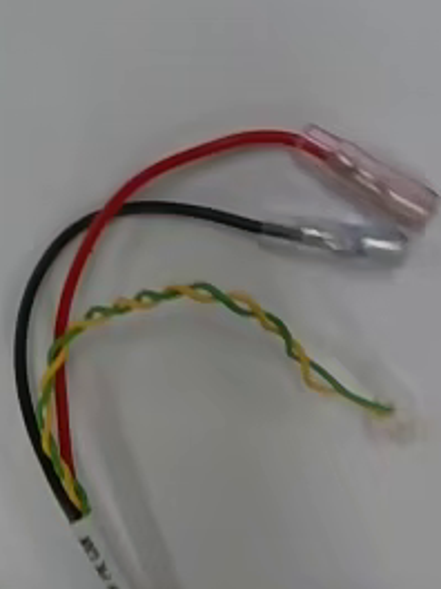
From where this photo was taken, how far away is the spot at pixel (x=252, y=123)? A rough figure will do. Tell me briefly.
About 13 centimetres.
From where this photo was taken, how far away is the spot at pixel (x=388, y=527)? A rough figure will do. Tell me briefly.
About 15 centimetres.
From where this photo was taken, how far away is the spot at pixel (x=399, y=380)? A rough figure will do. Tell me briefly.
About 14 centimetres.
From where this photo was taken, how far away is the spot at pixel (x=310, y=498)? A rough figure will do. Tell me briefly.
About 15 centimetres.
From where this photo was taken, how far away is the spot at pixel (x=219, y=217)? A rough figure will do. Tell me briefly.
About 13 centimetres.
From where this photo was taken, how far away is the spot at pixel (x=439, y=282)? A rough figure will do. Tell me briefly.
About 13 centimetres.
